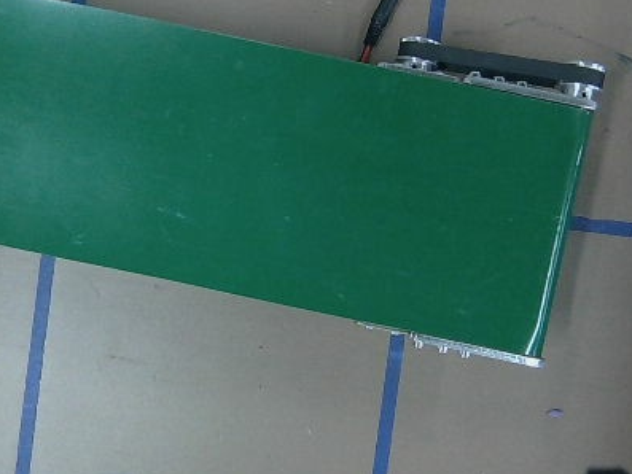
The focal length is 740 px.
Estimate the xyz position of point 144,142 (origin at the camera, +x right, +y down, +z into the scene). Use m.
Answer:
(-0.102, -0.056, 0.435)

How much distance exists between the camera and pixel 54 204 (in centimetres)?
43.6

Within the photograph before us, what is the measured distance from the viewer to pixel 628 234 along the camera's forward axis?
20.09 inches

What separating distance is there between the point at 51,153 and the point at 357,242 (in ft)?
0.62

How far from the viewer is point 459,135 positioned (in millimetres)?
435

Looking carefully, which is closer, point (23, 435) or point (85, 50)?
point (85, 50)

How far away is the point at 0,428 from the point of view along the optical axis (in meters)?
0.51

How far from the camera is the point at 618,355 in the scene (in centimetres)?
51.5

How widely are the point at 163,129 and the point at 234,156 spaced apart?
0.05 m

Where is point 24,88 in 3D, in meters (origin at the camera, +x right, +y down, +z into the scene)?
(-0.173, -0.089, 0.433)

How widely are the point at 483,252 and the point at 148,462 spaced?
0.892 ft

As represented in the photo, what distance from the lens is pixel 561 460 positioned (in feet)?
1.70

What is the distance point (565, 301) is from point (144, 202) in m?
0.29

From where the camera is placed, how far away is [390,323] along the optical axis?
441 millimetres

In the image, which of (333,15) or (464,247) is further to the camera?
(333,15)

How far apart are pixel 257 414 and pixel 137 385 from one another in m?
0.09

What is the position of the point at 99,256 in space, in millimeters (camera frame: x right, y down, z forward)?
(-129, 12, 438)

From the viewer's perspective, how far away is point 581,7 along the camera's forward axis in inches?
19.70

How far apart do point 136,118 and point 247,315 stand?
0.518 ft

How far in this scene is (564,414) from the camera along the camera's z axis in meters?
0.52

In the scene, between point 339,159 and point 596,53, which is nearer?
point 339,159
